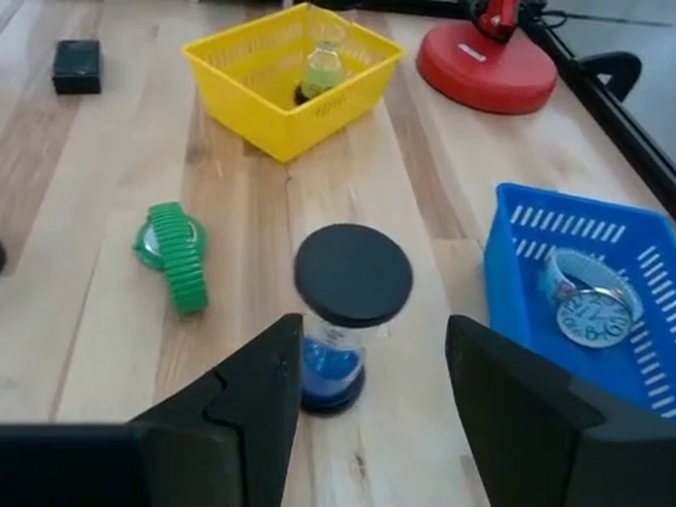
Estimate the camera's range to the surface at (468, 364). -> 91 millimetres
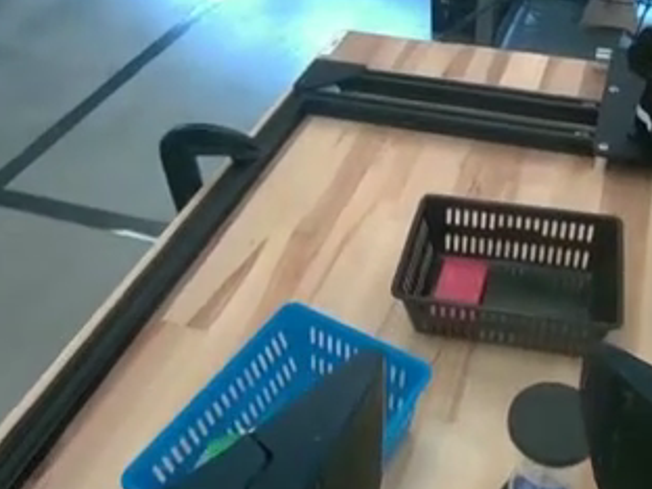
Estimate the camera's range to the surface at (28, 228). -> 2012 millimetres
